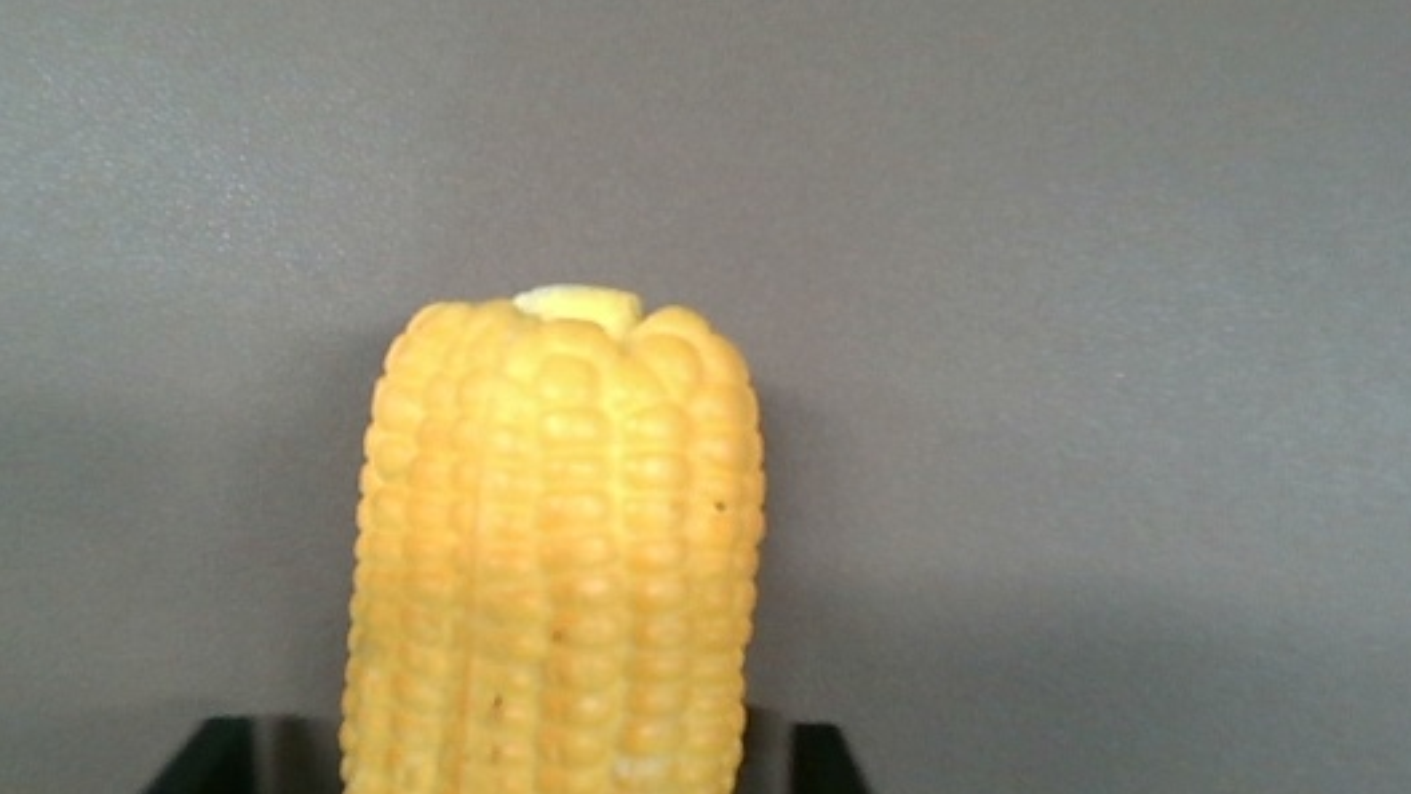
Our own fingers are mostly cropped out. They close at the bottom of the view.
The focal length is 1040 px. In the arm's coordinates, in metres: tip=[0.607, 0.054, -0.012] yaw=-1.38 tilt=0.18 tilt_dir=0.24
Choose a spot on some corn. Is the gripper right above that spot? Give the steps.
Corn: pixel (554, 621)
Spot straight below the gripper: (532, 757)
Gap right in the picture ≈ 0.006 m
Gap up in the picture ≈ 0.030 m
Picture right, in the arm's axes = (cos(yaw), sin(yaw)) = (cos(-1.38), sin(-1.38)) = (0.190, -0.982)
Picture up, in the arm's axes = (-sin(yaw), cos(yaw)) = (0.982, 0.190)
Move = gap right · picture right + gap up · picture up = 0.006 · (0.190, -0.982) + 0.030 · (0.982, 0.190) = (0.031, 0.000) m
Target = tip + move = (0.607, 0.054) + (0.031, 0.000) = (0.638, 0.054) m
Distance to move = √(0.031² + 0.000²) = 0.031 m
Lined up (within 0.02 m)? 0.031 ≥ 0.02, so no
